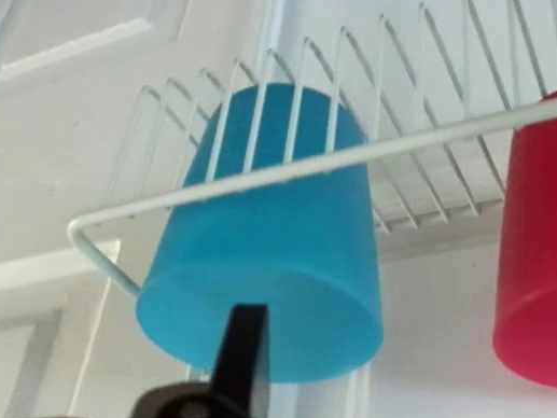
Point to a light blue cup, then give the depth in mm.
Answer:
(279, 245), 231 mm

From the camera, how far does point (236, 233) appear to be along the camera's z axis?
236 millimetres

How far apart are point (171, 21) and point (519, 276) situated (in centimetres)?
40.5

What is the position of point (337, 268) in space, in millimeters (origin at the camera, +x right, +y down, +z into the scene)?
(18, 18, 232)

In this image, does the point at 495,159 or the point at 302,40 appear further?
the point at 302,40

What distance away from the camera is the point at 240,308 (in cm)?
15.1

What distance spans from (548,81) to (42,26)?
45.1cm

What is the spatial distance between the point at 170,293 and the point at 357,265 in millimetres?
57

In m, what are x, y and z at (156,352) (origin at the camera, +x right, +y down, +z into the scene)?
(-0.058, 0.069, 0.380)

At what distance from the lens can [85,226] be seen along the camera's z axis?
260mm

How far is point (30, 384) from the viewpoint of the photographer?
0.419 metres

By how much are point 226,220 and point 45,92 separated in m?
0.400

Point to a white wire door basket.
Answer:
[439, 133]

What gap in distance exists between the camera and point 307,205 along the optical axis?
0.245 metres

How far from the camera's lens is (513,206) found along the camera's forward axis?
0.255 metres

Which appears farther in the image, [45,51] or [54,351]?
[45,51]

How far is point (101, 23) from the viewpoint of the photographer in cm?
62.9

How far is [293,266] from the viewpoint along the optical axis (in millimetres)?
225

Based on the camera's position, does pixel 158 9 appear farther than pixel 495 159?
Yes
